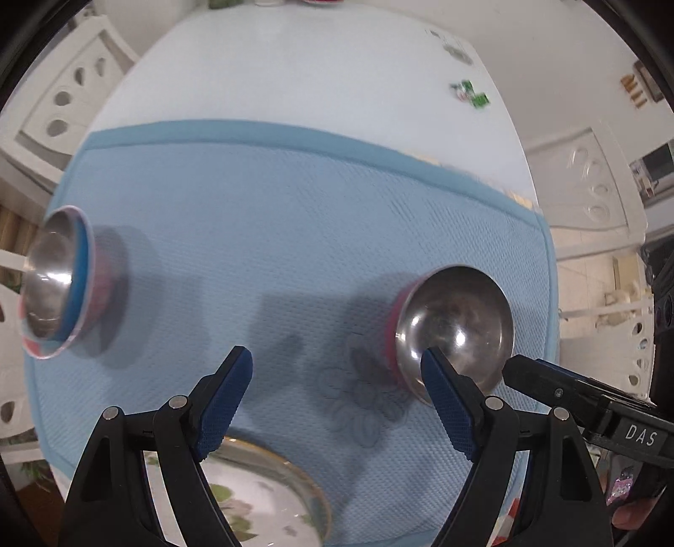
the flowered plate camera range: 17.4 centimetres
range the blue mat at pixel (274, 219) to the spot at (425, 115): 27.9 centimetres
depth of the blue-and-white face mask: Not in view
